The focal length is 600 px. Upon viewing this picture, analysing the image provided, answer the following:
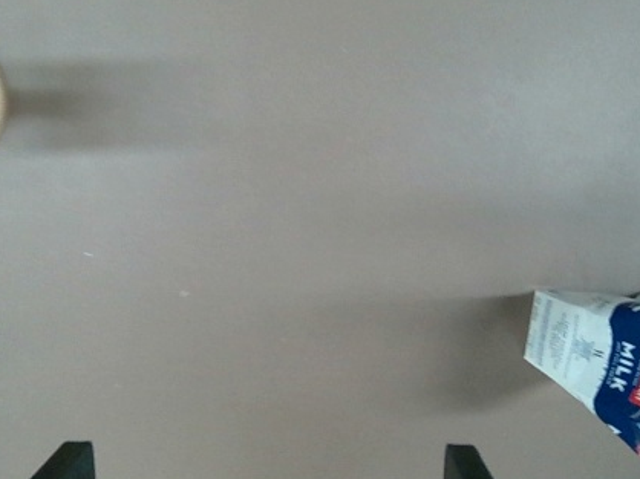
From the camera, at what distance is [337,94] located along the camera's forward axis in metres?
0.541

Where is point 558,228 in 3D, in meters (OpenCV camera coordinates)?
(0.230, -0.010, 0.578)

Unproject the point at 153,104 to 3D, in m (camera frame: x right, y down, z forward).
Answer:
(-0.147, -0.119, 0.526)

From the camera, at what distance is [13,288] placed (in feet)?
1.744

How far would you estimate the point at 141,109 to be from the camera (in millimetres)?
525

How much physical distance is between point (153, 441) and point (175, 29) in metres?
0.382

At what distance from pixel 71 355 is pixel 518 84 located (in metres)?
0.487

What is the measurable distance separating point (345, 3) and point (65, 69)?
253mm

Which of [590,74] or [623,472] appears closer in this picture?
[590,74]

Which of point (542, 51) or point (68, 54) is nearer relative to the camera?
point (68, 54)

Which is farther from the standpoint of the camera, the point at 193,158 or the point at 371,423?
the point at 371,423

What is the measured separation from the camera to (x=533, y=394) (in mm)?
597

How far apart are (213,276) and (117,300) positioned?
0.092 m

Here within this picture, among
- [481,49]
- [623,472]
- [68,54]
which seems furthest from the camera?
[623,472]

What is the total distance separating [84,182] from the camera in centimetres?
52.7

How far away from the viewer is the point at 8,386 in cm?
54.2

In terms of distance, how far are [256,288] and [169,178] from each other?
12.9 centimetres

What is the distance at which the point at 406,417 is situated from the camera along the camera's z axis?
0.585 metres

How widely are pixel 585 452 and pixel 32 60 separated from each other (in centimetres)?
65.3

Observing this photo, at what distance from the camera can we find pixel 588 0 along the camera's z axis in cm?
55.5

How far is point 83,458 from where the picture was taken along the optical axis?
14.2 cm

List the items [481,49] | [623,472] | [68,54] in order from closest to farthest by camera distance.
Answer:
[68,54], [481,49], [623,472]

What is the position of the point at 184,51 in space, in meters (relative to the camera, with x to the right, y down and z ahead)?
(-0.119, -0.165, 0.523)
